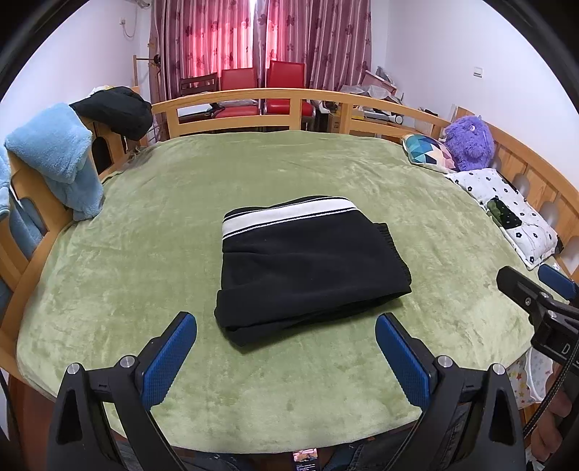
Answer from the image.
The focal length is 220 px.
Where in the image can you see a wooden bed rail?
(253, 98)
distance from camera to the green blanket at (253, 380)? A rough figure will do.
0.28 m
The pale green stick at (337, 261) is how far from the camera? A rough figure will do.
pale green stick not found
Give the depth of point (211, 405) relative to the camera. A rough figure will do.
0.25 m
How far into the scene is the patterned cushion at (427, 152), counting from the camera? A rough figure will do.
0.90 m
